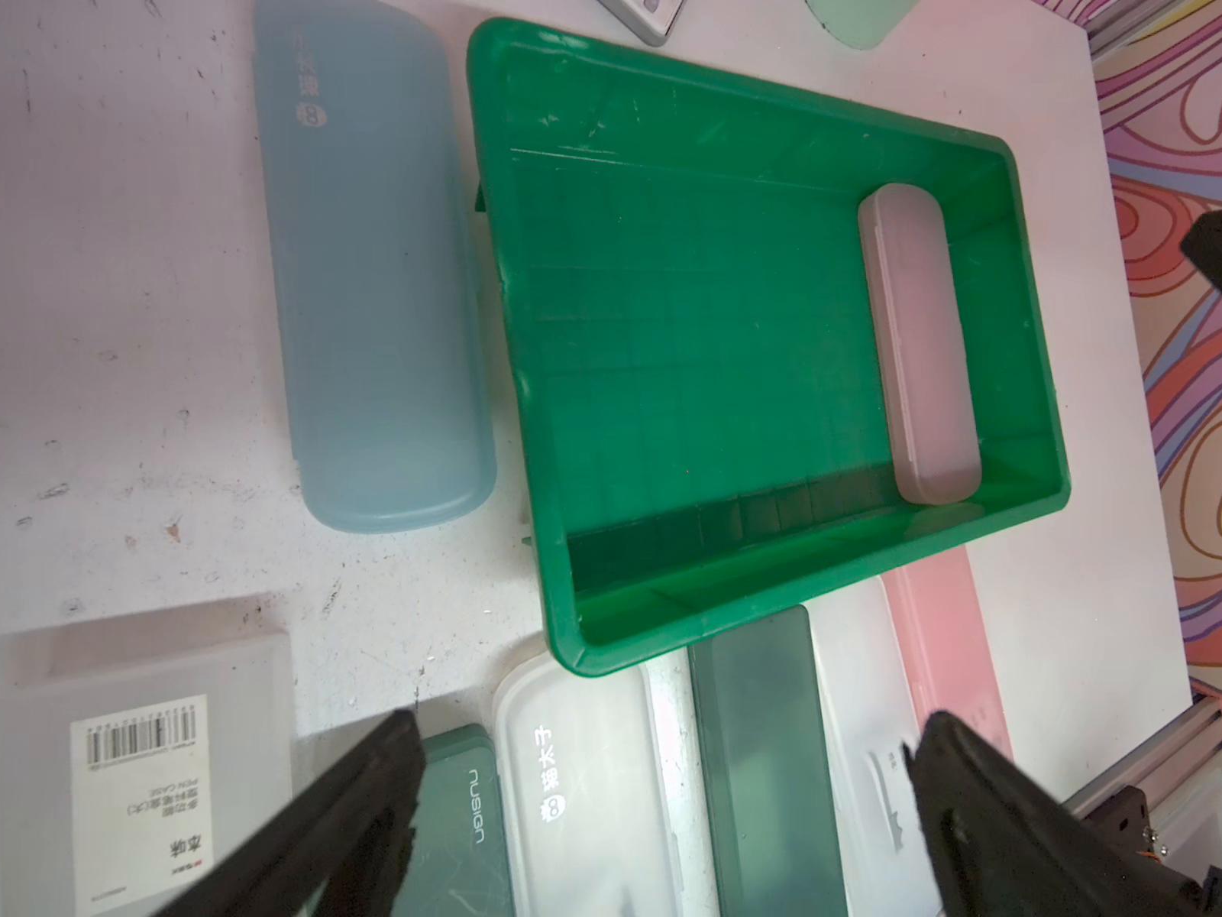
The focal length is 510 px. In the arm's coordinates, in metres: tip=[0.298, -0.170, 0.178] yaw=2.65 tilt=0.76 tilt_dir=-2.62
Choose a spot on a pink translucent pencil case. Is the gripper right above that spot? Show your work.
Pink translucent pencil case: at (901, 221)
Spot straight below the gripper: (506, 617)
Gap right in the image ≈ 0.255 m
Gap up in the image ≈ 0.241 m
Image right, in the arm's axes = (cos(yaw), sin(yaw)) = (cos(2.65), sin(2.65)) = (-0.882, 0.472)
Image up, in the arm's axes = (-sin(yaw), cos(yaw)) = (-0.472, -0.882)
Move = gap right · image right + gap up · image up = 0.255 · (-0.882, 0.472) + 0.241 · (-0.472, -0.882) = (-0.339, -0.092) m
Target = tip + move = (0.298, -0.170) + (-0.339, -0.092) = (-0.041, -0.262) m
Distance to move = √((-0.339)² + (-0.092)²) = 0.351 m
Lined up (within 0.02 m)? 0.351 ≥ 0.02, so no
